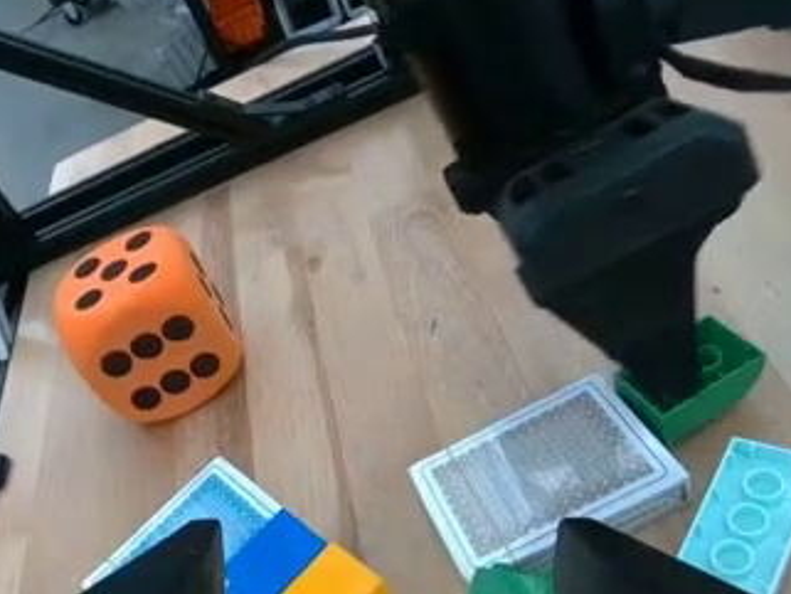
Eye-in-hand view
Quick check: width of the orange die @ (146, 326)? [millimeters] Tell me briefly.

The orange die @ (146, 326) is roughly 82mm across.

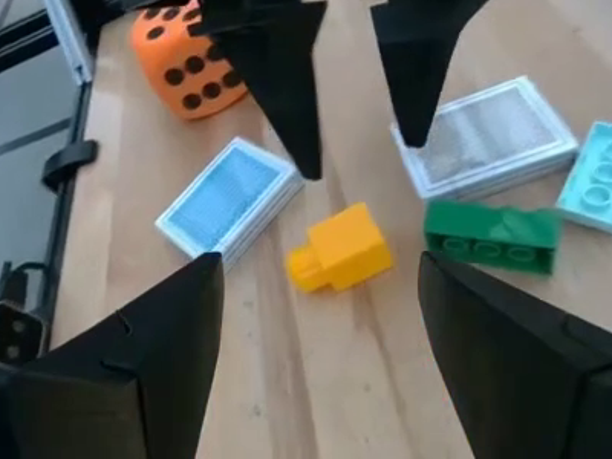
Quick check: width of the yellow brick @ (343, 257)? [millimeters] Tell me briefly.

The yellow brick @ (343, 257) is roughly 40mm across.

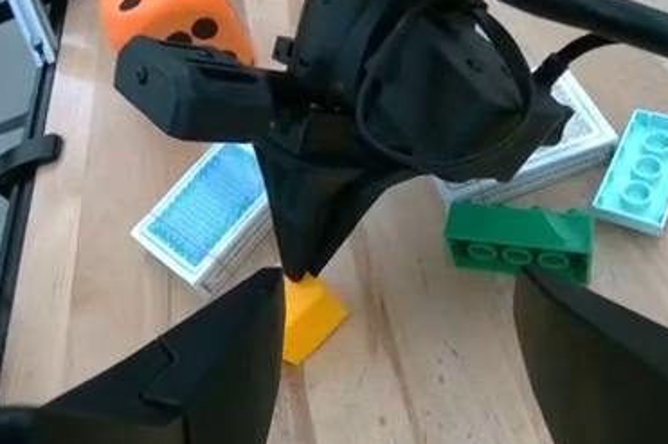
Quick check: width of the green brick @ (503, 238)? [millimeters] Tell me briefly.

The green brick @ (503, 238) is roughly 28mm across.

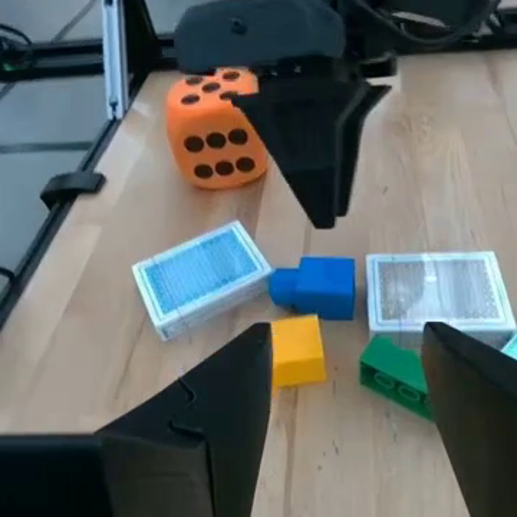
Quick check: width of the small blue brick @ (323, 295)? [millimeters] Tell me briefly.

The small blue brick @ (323, 295) is roughly 38mm across.

